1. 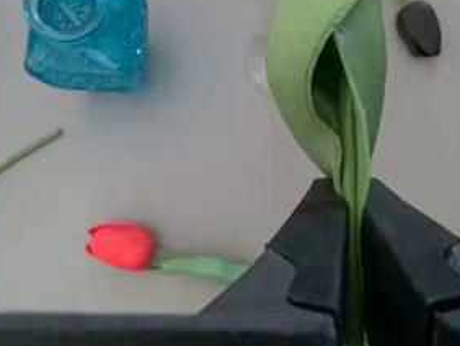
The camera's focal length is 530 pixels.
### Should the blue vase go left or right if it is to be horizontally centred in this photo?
right

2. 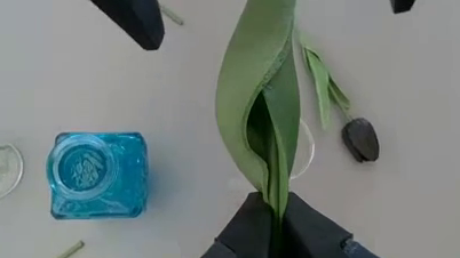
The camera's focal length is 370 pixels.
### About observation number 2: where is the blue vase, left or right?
left

